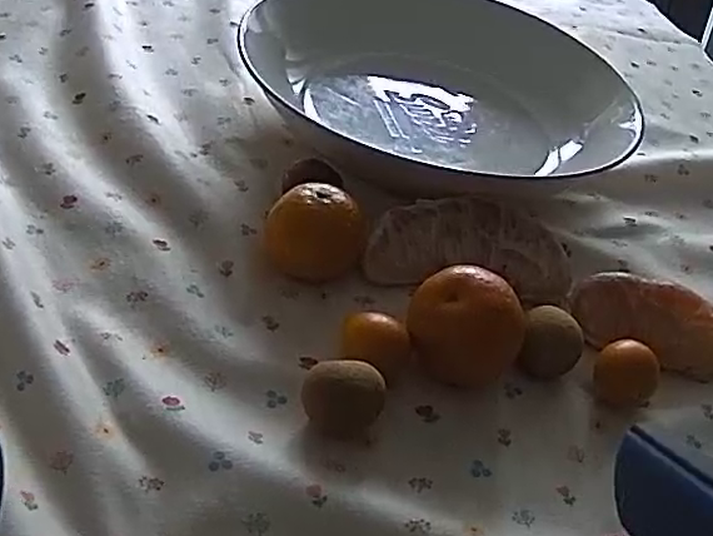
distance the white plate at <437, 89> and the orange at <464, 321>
216 mm

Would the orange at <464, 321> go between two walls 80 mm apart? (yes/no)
yes

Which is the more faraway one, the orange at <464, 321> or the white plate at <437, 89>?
the white plate

